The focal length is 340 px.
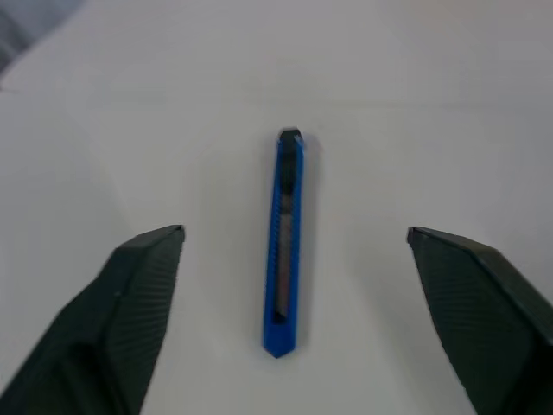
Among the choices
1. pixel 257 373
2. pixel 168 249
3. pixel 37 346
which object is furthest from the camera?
pixel 257 373

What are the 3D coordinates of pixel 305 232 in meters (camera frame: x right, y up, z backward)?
(0.015, -0.011, -0.164)

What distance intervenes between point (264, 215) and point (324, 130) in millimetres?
64

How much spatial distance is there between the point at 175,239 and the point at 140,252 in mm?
23

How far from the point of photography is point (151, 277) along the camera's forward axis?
7.5 centimetres

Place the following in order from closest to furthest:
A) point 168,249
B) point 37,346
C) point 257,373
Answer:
point 37,346
point 168,249
point 257,373

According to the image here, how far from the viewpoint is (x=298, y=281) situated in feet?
0.495

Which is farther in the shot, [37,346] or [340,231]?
[340,231]

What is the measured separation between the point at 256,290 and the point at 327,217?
0.161 feet

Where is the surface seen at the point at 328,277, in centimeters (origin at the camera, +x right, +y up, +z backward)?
(2.4, -3.0, -14.9)

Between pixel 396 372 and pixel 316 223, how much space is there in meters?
0.073

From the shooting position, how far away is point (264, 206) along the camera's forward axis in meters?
0.176

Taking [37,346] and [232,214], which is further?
[232,214]

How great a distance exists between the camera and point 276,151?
0.191m

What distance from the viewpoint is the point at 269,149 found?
197 mm

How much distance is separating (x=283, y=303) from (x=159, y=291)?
0.077 m

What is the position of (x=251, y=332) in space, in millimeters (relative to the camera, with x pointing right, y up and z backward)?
(-10, -51, -141)

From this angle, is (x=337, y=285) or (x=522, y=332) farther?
(x=337, y=285)

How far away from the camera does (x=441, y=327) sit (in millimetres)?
82

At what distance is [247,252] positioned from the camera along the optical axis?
163 millimetres

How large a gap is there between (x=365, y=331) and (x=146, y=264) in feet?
0.303

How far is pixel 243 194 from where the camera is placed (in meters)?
0.183

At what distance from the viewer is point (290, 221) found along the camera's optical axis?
0.168 meters
